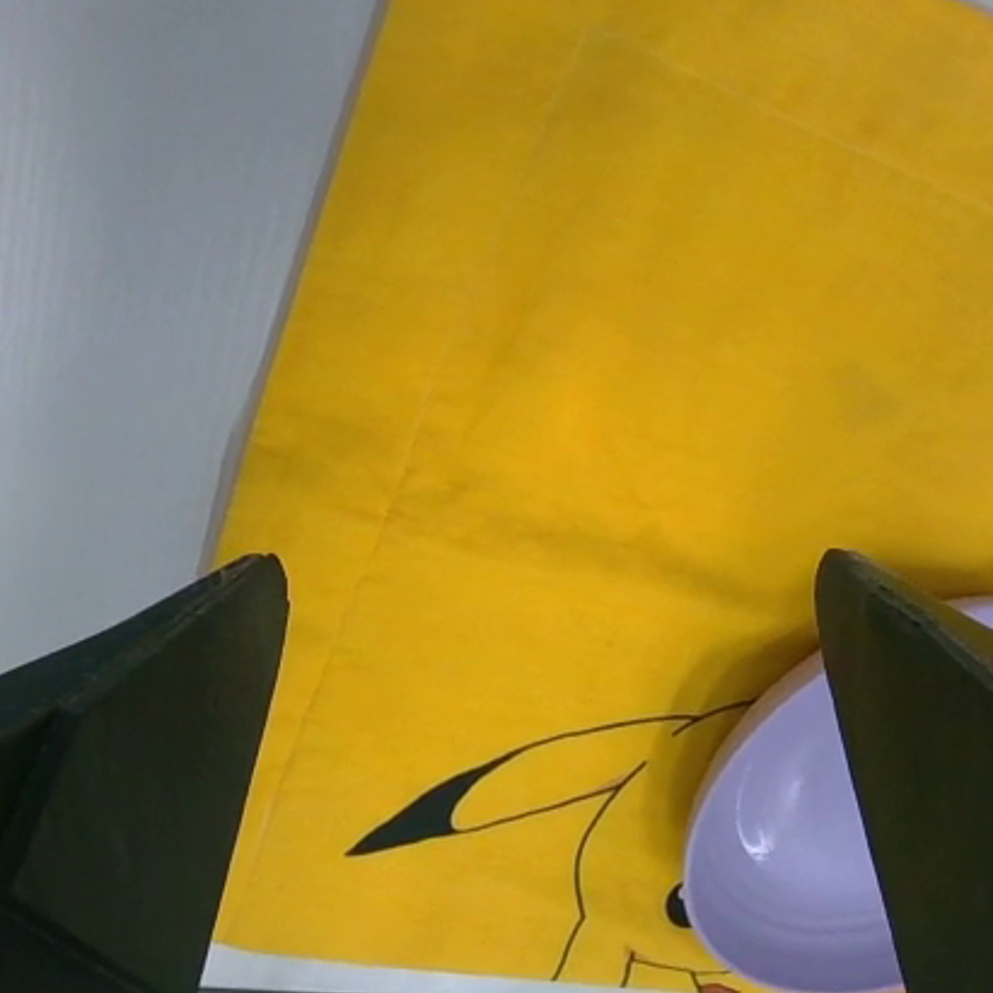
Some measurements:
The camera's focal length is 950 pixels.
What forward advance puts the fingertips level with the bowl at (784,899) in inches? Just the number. 1.1
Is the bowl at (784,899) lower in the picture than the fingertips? yes
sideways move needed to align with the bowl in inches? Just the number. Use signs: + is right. 3.9
